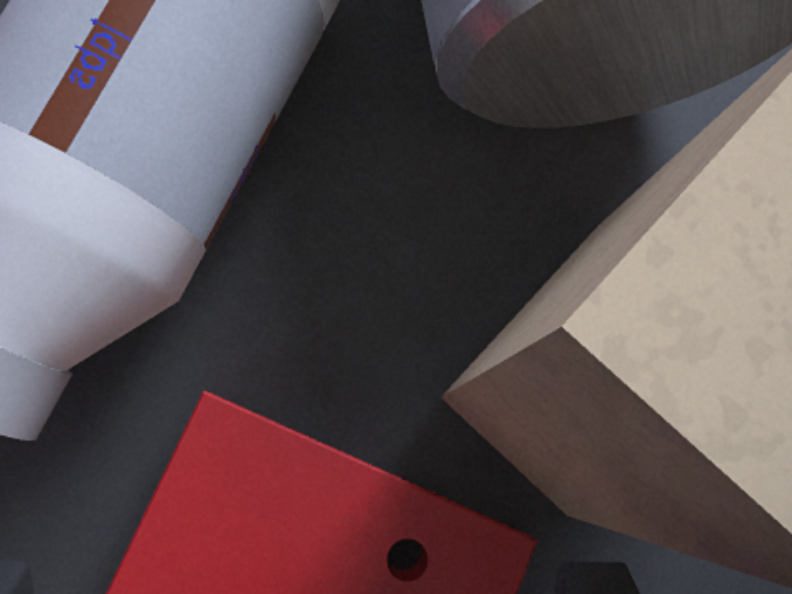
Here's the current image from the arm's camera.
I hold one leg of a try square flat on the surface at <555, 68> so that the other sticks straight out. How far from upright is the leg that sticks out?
about 90 degrees
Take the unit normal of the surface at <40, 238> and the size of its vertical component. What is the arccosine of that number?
about 36 degrees
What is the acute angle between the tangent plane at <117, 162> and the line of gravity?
about 59 degrees
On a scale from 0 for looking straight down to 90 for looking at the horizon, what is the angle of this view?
about 11 degrees
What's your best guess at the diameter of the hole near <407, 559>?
about 8 millimeters
